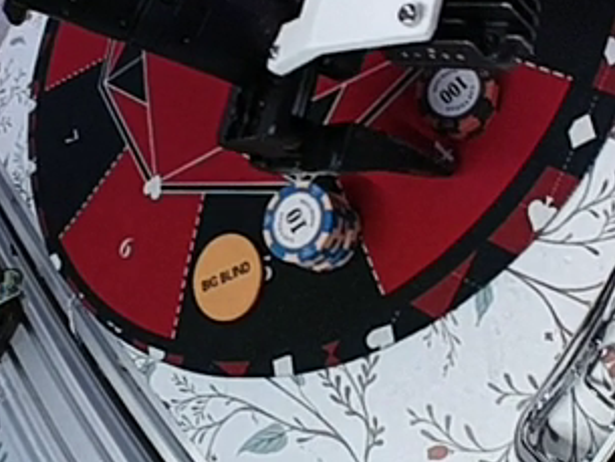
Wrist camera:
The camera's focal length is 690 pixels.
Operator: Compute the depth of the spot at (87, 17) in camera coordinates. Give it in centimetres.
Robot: Roughly 23.4 cm.
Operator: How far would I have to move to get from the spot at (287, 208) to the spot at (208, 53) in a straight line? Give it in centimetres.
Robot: Roughly 10.4 cm.
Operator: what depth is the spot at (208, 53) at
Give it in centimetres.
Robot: Approximately 25.1 cm.
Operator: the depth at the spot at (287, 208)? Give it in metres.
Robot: It's roughly 0.334 m from the lens.
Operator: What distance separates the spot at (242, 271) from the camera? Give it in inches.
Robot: That's 14.7 in.
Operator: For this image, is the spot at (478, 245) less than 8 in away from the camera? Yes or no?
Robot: no
